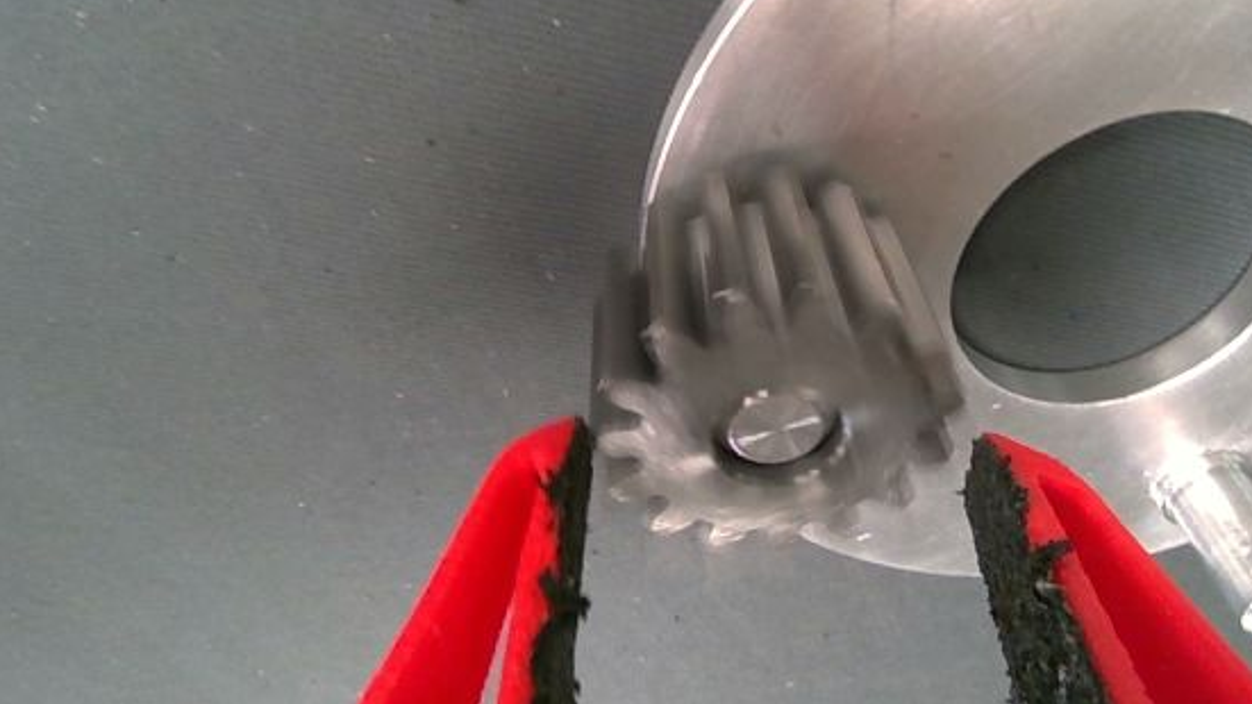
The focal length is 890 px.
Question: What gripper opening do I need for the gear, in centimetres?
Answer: 3.5 centimetres

